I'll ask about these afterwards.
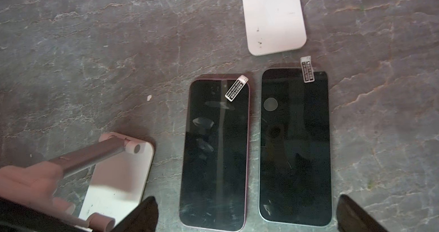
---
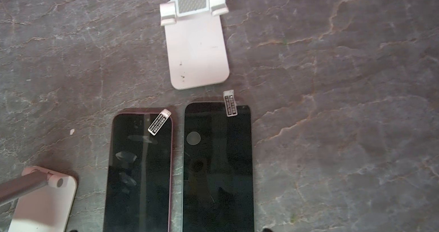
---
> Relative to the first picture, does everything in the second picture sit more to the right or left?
Left.
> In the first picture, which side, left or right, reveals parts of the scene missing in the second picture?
Left.
